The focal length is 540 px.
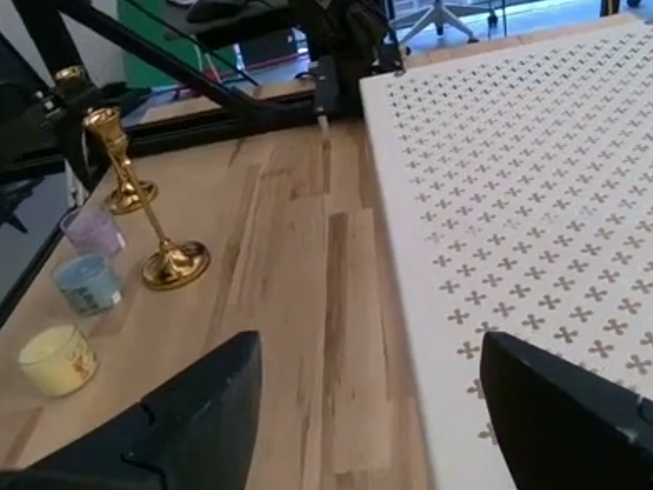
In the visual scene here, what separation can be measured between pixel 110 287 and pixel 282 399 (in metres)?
0.220

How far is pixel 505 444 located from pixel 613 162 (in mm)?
197

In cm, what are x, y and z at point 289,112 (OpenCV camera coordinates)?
(-5.0, -17.6, 72.4)

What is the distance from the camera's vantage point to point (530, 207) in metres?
0.233

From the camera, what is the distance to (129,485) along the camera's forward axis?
0.050 meters

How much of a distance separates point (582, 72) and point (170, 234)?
42.0 centimetres

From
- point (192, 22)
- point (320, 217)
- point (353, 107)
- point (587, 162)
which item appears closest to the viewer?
point (587, 162)

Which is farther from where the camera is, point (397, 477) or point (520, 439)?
point (397, 477)

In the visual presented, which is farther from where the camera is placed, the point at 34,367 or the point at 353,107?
the point at 353,107

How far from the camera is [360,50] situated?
2.226 ft

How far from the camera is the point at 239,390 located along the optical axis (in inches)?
3.36

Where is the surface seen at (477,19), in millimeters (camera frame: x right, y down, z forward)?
(943, -1412, 3398)

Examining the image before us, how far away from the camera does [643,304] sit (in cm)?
17.8

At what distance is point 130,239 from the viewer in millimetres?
593

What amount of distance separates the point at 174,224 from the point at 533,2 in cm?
344.3

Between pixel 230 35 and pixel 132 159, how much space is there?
1.387 ft

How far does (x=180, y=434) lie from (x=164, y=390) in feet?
0.048

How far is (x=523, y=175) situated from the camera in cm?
25.4

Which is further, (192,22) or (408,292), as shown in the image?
(192,22)

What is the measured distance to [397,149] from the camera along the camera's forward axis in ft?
0.984

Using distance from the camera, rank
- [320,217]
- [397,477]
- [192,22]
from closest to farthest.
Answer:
[397,477] → [320,217] → [192,22]

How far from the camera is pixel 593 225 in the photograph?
215 millimetres

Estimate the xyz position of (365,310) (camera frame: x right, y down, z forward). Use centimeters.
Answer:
(3.1, 5.2, 42.7)
